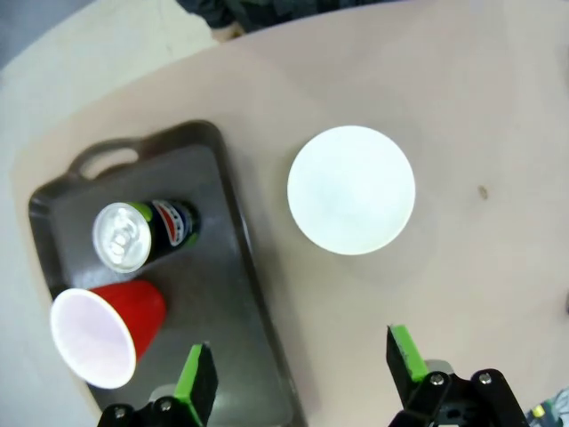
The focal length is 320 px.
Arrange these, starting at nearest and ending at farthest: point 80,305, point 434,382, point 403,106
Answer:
point 434,382 → point 80,305 → point 403,106

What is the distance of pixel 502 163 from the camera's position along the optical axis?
0.331 metres

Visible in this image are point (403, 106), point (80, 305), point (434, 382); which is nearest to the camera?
point (434, 382)

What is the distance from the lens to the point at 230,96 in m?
0.312

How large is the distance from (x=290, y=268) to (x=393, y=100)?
21.2 centimetres

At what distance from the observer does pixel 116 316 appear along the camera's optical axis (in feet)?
0.770

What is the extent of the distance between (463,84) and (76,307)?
473 millimetres

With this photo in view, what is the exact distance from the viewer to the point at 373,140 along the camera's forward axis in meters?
0.277

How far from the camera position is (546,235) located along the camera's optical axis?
0.346 metres

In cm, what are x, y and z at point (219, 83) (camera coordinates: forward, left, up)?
(30.9, 6.0, 14.2)

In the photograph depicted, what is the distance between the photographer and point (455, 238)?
34.0 cm

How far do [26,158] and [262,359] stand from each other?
0.387 m

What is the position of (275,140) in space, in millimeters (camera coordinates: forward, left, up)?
(320, 2, 80)

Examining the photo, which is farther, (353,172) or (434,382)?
(353,172)

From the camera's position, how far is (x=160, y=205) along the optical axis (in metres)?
0.269

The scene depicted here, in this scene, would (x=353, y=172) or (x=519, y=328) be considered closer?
(x=353, y=172)

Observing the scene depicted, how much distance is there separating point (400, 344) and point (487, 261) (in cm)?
31.9

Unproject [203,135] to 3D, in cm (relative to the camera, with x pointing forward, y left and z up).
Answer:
(31.3, 7.5, 8.6)

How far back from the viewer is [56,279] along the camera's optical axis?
336 mm

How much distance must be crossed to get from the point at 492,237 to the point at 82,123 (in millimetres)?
511

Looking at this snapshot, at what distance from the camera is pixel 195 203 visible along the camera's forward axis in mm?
325

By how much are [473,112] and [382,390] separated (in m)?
0.364
